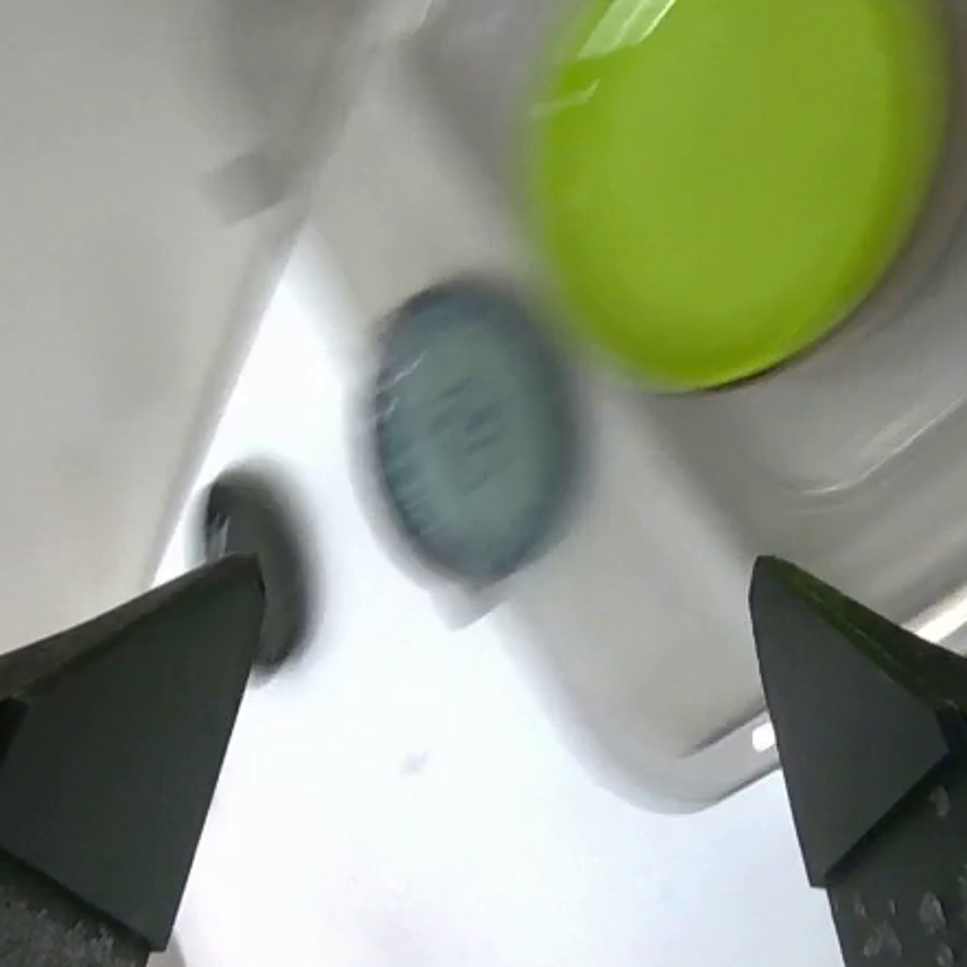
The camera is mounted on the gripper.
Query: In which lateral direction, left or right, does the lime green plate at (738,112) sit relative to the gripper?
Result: Right
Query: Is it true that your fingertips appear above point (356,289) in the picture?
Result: No
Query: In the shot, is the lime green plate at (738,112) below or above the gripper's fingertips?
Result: Above
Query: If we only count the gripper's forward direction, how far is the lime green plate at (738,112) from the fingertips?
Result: Approx. 18.7 cm
